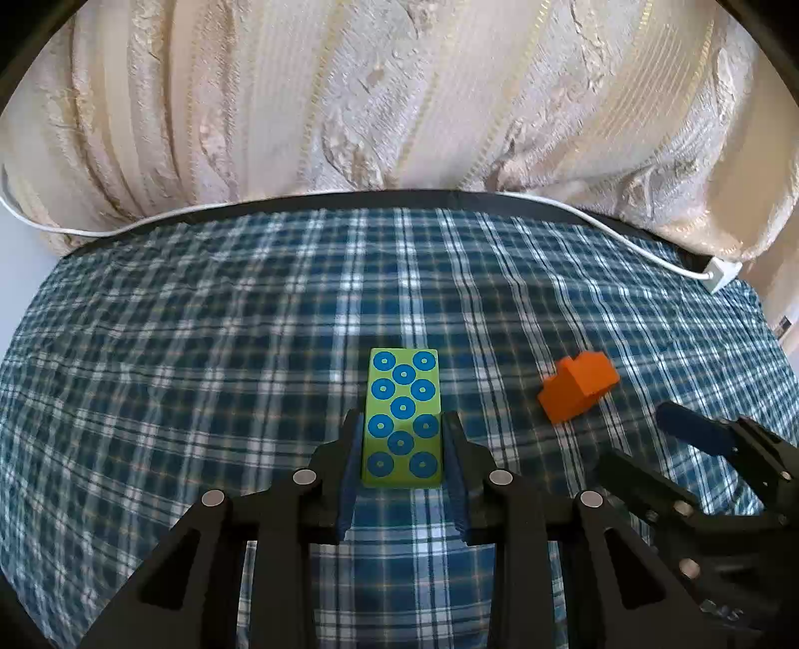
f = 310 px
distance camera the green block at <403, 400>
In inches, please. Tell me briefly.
From the lens, the green block at <403, 400> is about 4.7 inches away.
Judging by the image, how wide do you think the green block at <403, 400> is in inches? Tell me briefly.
For the green block at <403, 400>, the width is 1.1 inches.
